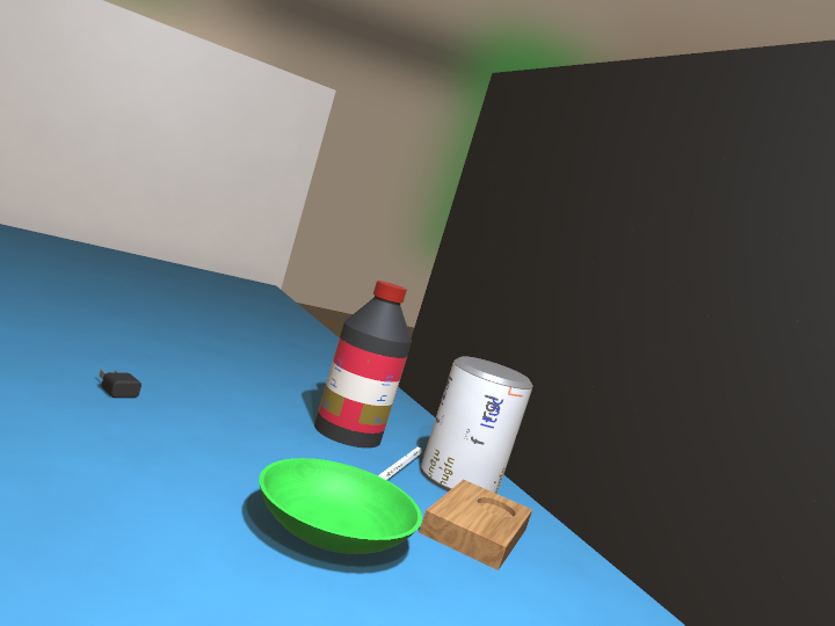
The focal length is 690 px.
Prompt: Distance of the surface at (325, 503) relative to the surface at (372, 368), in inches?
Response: 6.4

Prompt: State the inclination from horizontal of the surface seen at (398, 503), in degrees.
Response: 58

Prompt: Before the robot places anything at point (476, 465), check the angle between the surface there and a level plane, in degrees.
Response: 90

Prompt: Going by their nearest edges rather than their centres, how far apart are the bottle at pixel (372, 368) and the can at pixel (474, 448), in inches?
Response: 1.9

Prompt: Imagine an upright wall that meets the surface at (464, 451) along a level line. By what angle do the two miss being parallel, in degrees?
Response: 0

